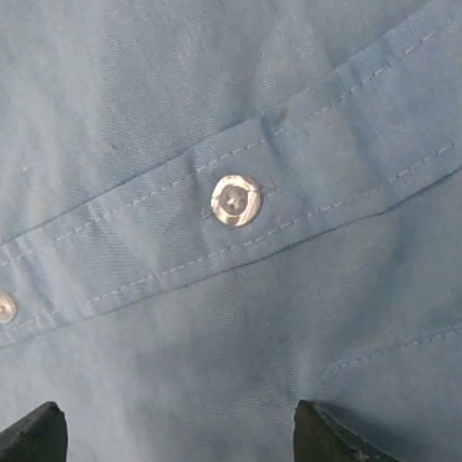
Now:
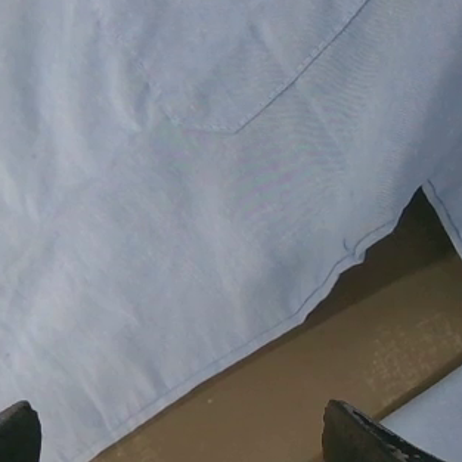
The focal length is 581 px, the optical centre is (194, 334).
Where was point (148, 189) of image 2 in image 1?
out of view
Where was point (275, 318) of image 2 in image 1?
out of view
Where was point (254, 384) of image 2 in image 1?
out of view
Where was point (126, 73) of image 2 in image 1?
out of view
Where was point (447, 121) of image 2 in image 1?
out of view
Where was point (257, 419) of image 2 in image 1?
out of view
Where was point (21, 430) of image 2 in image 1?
on the gripper
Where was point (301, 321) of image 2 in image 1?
out of view
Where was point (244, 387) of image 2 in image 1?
out of view
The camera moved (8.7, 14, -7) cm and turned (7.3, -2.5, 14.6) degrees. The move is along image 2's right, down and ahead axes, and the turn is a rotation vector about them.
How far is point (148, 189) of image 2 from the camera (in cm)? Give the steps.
Match in image 1: out of view, so can't triangulate
Estimated depth ≈ 22.4 cm
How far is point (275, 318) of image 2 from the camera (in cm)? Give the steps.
Match in image 1: out of view, so can't triangulate
Estimated depth ≈ 22.4 cm
